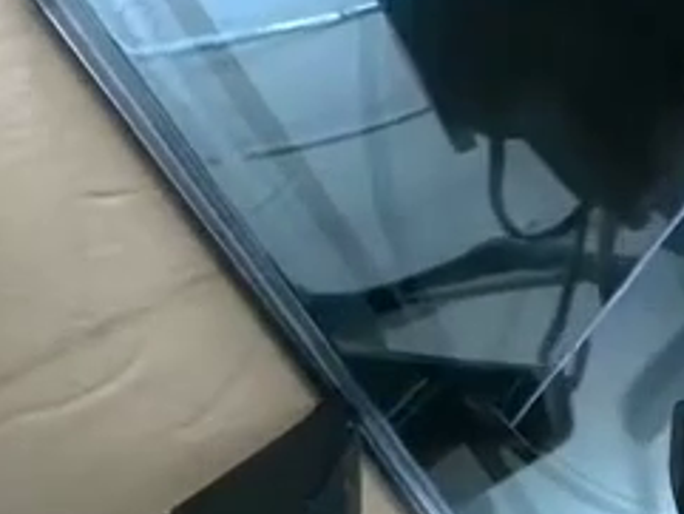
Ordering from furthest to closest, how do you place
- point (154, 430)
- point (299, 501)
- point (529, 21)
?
1. point (529, 21)
2. point (154, 430)
3. point (299, 501)

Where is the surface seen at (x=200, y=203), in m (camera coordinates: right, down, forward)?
(-0.015, -0.006, 0.100)

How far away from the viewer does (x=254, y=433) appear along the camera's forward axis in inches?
4.13

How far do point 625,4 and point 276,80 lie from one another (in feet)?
0.182

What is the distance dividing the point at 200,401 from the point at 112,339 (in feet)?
0.039

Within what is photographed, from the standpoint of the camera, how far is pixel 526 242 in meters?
0.121

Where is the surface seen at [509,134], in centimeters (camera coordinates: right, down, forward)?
(2.2, -1.6, 11.9)

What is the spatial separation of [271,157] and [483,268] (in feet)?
0.106

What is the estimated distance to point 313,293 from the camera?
10.7 centimetres

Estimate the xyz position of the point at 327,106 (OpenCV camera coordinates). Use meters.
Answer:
(-0.001, -0.017, 0.107)

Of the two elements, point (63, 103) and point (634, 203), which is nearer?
point (63, 103)

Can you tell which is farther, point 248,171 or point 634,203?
point 634,203

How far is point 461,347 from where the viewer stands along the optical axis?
0.382 ft

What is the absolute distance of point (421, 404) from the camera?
0.114 m

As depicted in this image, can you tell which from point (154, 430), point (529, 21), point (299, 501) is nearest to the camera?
point (299, 501)

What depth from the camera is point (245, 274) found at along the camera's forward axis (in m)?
0.103

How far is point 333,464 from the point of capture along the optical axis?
8.8 centimetres

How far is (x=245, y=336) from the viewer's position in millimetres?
104

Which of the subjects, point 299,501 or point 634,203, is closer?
point 299,501

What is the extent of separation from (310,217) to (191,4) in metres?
0.026

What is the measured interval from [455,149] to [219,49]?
3.2 cm

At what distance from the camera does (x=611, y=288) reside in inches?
5.06
